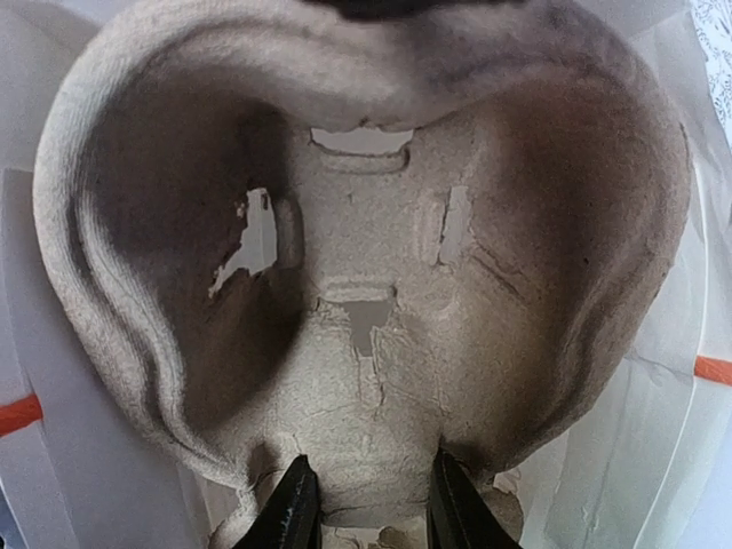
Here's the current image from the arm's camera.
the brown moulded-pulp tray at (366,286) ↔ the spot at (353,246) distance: 0.011 meters
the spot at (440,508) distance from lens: 0.074 meters
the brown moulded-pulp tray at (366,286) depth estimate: 0.099 meters
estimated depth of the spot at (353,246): 0.095 meters
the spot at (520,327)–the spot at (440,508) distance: 0.044 meters
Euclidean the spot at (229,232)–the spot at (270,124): 0.025 meters
